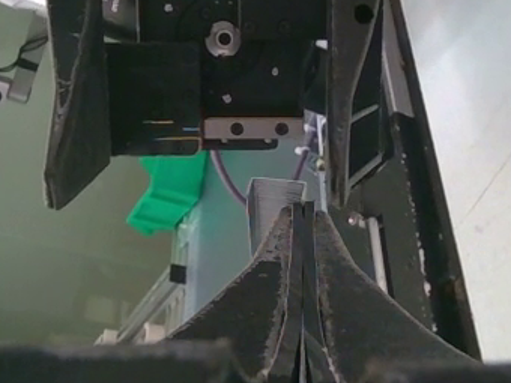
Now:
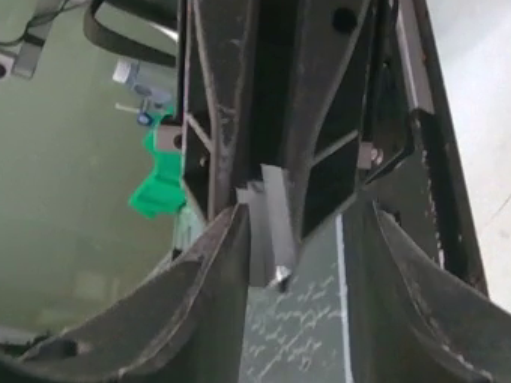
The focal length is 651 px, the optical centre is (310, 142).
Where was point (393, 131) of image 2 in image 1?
[374, 136]
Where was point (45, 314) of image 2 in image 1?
[54, 339]
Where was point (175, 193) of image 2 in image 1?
[171, 209]
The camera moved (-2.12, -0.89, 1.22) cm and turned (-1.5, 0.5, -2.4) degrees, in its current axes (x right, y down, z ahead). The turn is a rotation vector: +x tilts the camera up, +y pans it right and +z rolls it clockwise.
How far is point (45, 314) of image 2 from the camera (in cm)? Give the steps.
Same point in image 1: (54, 339)
Lens distortion: small
Without the rotation = (54, 339) rotated by (1.5, -0.5, 2.4) degrees = (42, 310)
Parallax in y = 310 - 314 = -4 px, too small to triangulate
Depth by eye ≈ 204.8 cm
